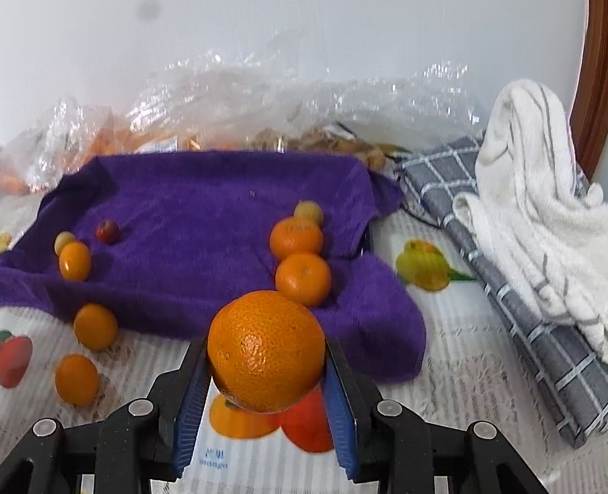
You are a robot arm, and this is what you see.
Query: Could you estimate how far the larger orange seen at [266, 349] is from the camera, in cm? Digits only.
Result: 9.7
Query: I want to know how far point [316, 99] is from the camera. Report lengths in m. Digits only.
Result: 0.323
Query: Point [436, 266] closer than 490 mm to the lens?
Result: Yes.
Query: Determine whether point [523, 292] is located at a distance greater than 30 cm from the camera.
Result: No.
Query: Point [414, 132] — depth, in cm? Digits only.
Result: 34.7
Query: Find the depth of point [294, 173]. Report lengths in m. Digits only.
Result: 0.343
